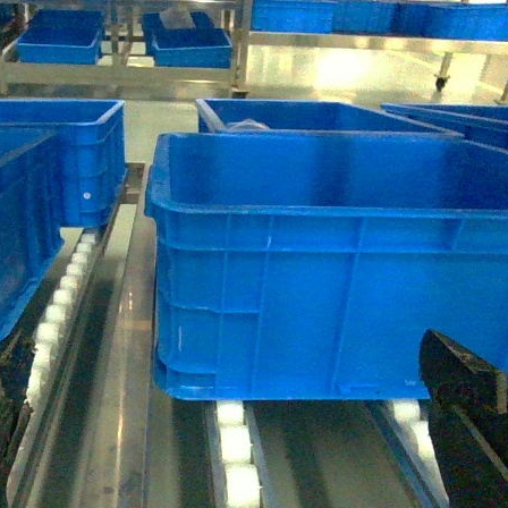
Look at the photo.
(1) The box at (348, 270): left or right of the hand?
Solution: right
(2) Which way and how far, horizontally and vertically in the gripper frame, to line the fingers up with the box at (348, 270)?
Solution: 101 mm right / 104 mm down
